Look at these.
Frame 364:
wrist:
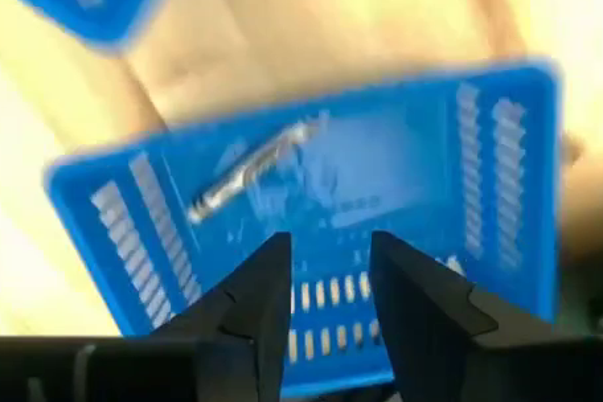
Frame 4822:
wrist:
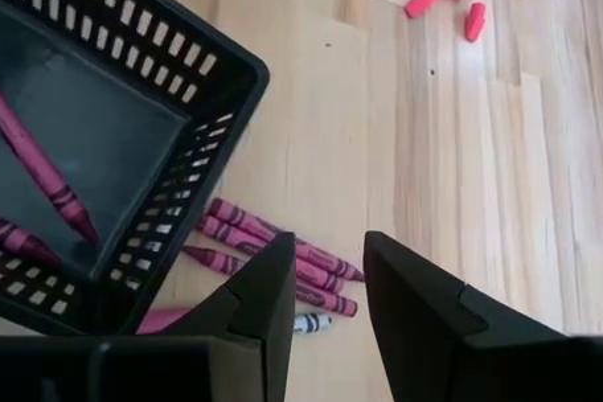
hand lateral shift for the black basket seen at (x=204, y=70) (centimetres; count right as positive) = -5
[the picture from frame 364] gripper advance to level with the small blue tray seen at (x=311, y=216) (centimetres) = 8
